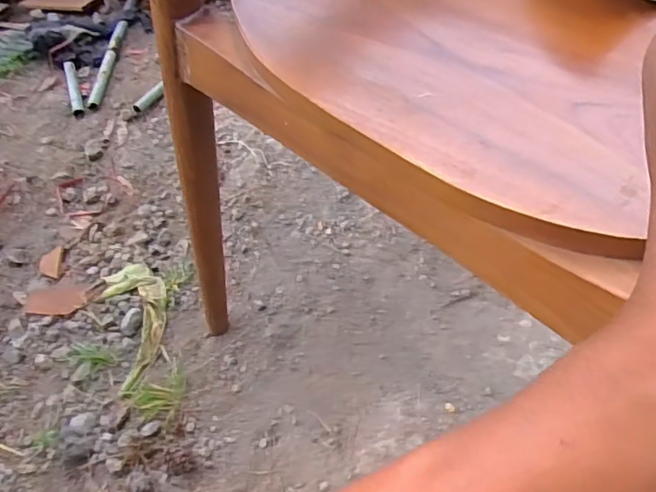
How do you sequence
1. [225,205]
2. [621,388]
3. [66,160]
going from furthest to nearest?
[66,160], [225,205], [621,388]

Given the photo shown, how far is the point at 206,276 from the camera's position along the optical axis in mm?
649

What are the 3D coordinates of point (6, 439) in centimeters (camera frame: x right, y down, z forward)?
(-39.8, 23.9, 69.3)

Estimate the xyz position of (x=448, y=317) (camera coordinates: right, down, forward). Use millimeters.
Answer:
(161, 95, 735)

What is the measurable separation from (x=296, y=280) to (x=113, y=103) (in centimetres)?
54.2

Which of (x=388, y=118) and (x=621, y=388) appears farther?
(x=388, y=118)

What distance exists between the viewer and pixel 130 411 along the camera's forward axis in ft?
2.22

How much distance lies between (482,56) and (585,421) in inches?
11.02

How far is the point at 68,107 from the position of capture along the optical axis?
104.7 cm

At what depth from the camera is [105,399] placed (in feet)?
2.27

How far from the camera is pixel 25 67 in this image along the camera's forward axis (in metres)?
1.15

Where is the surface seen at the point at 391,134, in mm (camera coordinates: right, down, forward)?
(38, -67, 332)

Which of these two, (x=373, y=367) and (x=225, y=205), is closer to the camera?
(x=373, y=367)

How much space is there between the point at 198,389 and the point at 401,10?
508mm

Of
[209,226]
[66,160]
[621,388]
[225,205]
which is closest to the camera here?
[621,388]

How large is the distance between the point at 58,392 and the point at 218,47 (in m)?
0.51

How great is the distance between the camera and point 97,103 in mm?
1044

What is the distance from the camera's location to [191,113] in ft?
1.66

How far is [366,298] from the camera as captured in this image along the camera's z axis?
29.88 inches

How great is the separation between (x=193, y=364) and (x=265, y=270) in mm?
170

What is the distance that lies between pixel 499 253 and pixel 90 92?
983 mm

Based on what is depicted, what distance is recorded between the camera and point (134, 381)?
2.300ft

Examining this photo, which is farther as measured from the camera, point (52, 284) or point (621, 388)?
point (52, 284)
